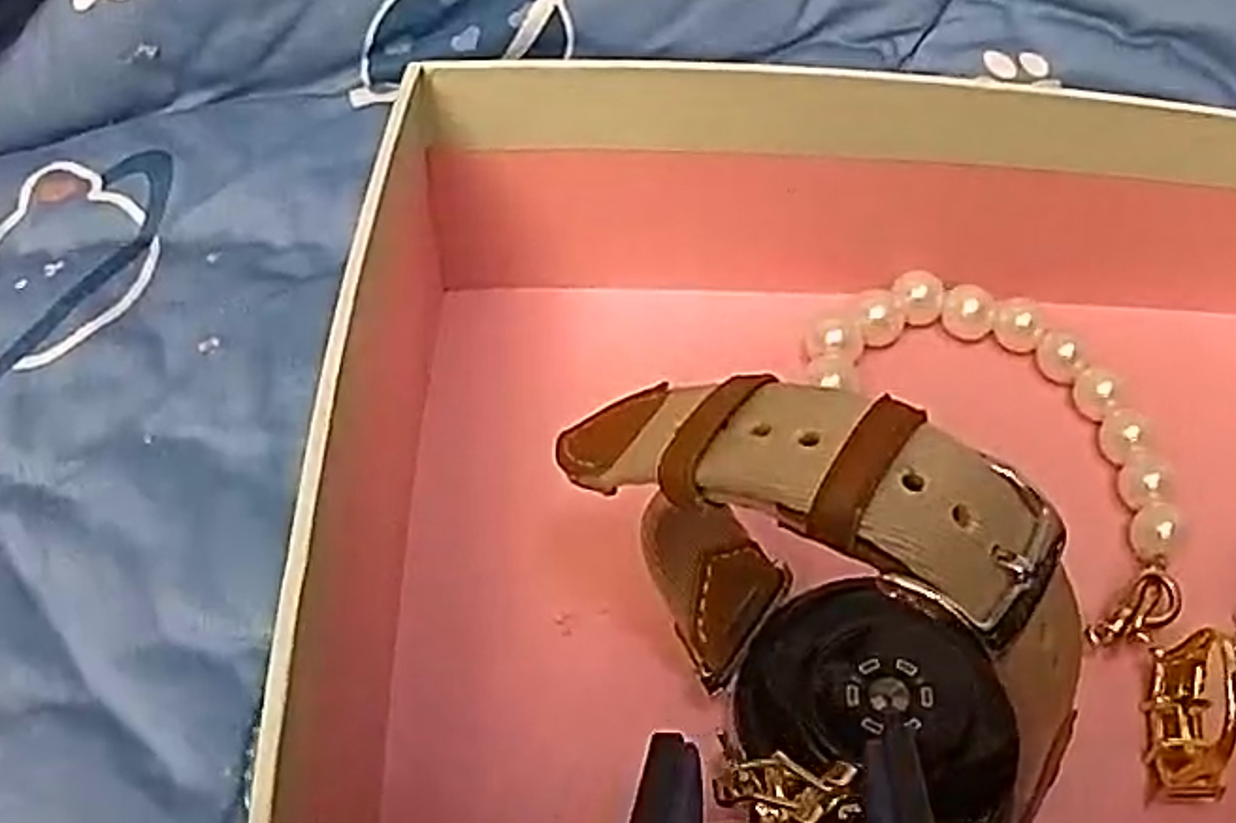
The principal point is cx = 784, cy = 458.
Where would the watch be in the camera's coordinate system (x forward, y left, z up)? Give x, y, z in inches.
(4.5, -0.6, -0.4)
